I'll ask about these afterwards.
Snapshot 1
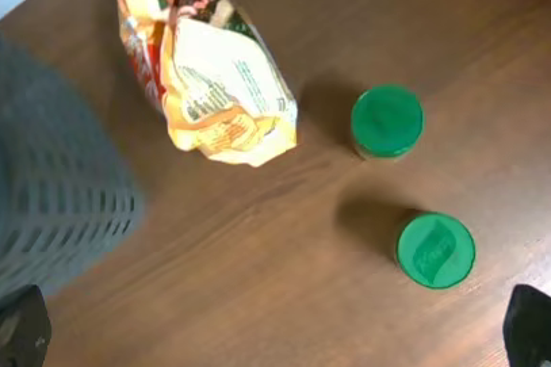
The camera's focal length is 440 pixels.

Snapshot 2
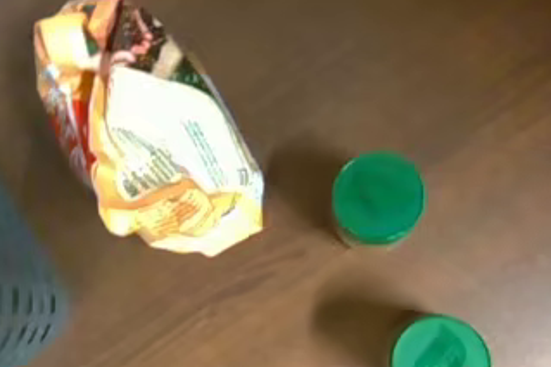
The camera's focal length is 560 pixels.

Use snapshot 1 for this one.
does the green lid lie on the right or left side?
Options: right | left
right
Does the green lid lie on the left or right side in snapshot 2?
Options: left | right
right
